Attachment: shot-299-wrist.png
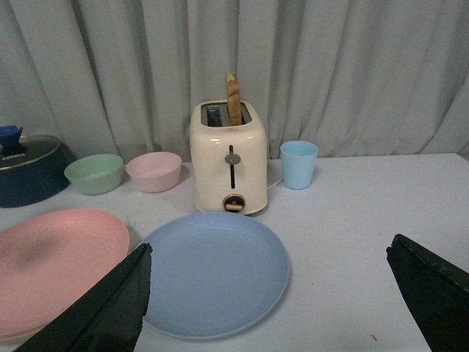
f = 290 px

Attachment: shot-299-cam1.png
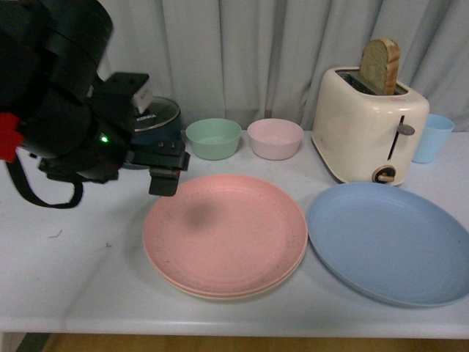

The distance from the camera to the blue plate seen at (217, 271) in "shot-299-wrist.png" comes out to 16.8 inches.
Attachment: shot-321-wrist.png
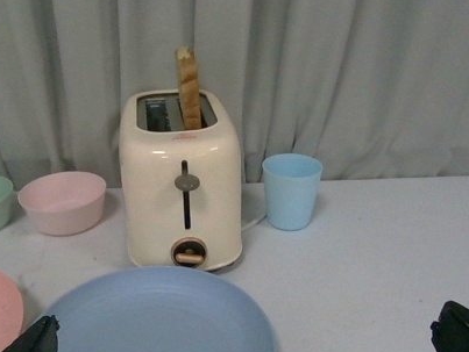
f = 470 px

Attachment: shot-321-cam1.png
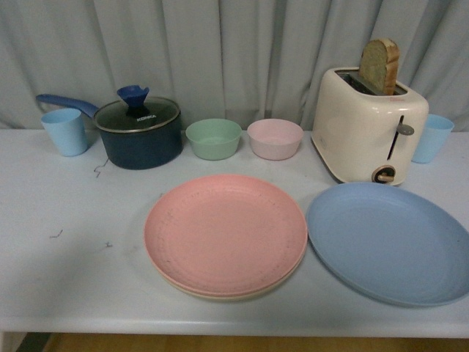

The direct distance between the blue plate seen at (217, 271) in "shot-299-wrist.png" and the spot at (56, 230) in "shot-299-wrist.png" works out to 11.9 inches.
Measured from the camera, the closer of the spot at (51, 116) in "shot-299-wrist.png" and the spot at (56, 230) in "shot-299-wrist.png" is the spot at (56, 230) in "shot-299-wrist.png".
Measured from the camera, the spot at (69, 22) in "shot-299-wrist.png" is 21.2 inches away.
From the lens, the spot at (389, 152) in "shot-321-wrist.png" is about 29.5 inches away.
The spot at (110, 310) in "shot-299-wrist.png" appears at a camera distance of 3.0 inches.
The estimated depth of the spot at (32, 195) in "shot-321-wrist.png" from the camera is 24.9 inches.
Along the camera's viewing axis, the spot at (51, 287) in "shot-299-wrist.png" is 16.0 inches out.
